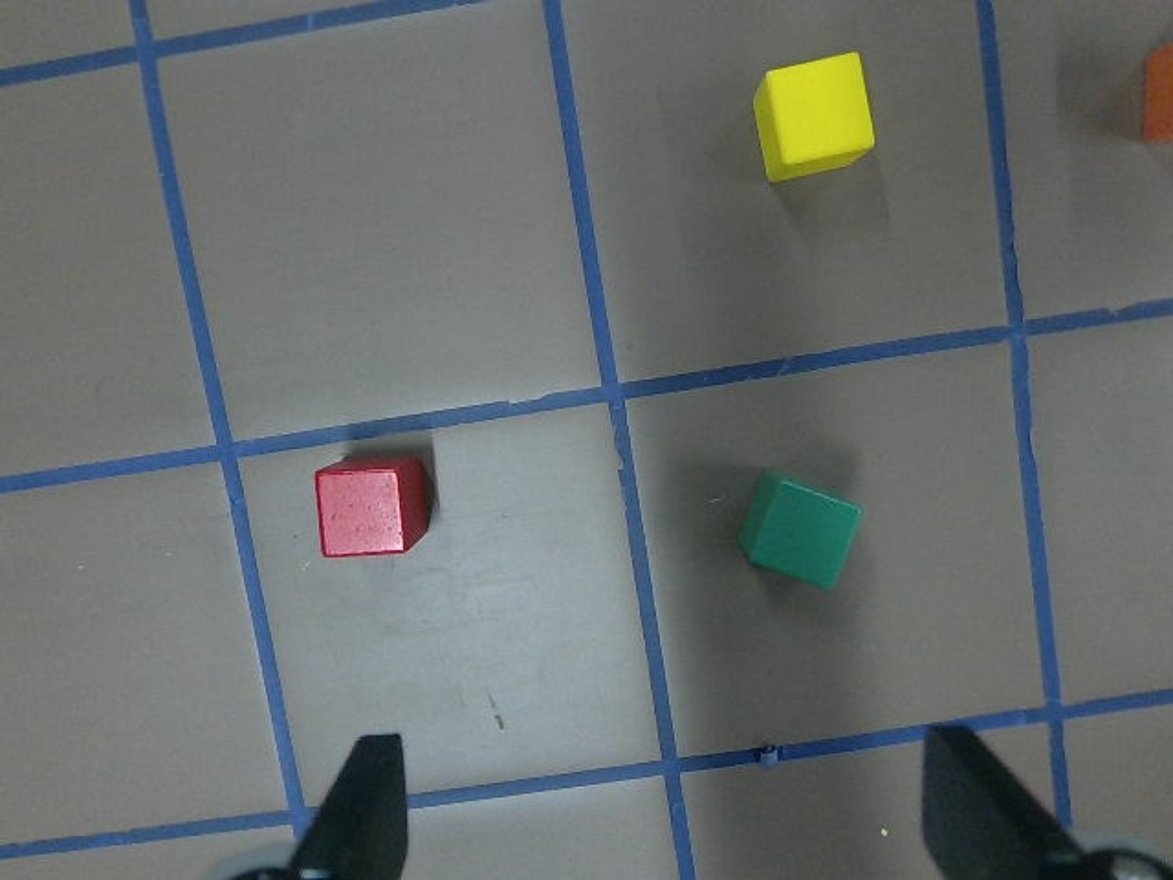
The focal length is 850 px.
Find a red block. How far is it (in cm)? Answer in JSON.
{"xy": [372, 499], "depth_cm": 46.7}
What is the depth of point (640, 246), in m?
0.499
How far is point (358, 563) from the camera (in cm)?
52.3
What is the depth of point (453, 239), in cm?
50.0
